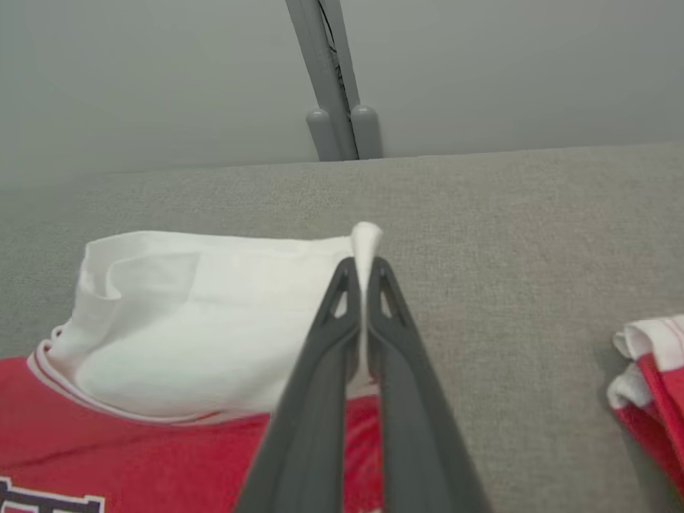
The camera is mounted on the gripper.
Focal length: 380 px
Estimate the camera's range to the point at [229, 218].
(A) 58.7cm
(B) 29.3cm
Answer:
(B)
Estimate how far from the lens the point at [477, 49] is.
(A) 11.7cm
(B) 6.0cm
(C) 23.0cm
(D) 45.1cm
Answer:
(D)
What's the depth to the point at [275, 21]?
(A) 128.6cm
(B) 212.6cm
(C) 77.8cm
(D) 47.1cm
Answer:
(D)
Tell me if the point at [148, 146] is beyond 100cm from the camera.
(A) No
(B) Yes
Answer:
(A)
